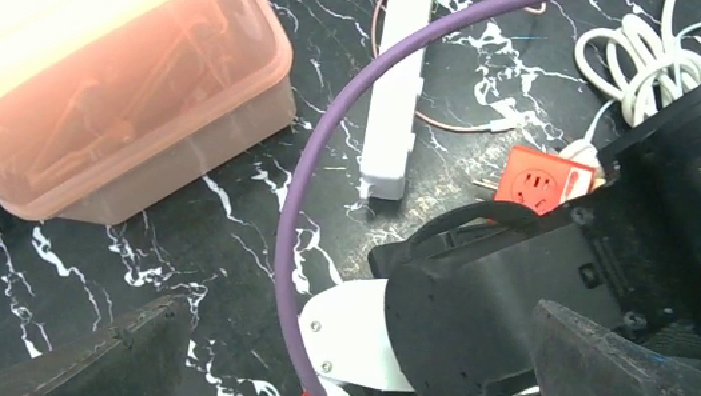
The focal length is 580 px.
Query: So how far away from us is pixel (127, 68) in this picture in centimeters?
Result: 32.2
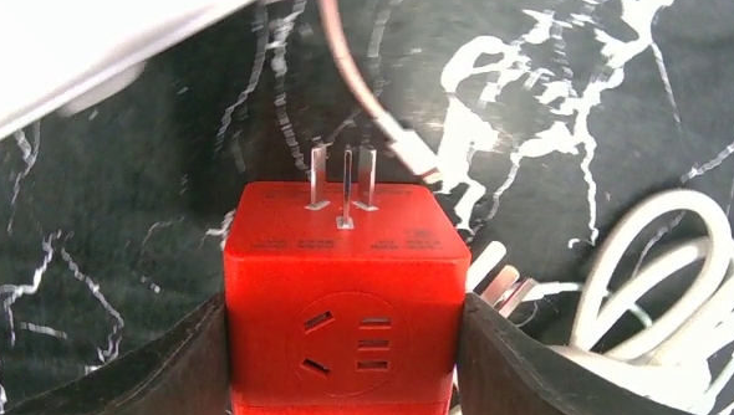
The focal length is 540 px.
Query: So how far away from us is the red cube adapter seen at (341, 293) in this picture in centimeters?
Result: 12.9
